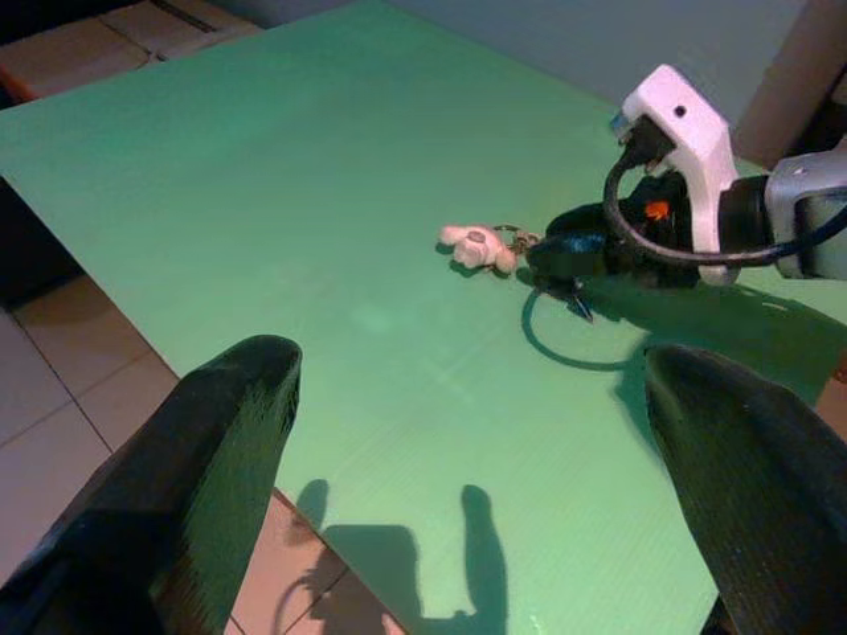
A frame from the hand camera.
(1) the pink rubbery charm at (478, 245) how wide
In centimetres, please.
Solution: 2.9 centimeters
(2) Let me know the length of the pink rubbery charm at (478, 245). In centimetres, please.
Solution: 4.9 centimeters
(3) Tell me the distance from the viewpoint to the pink rubbery charm at (478, 245). In centimetres, please.
Solution: 34.9 centimeters
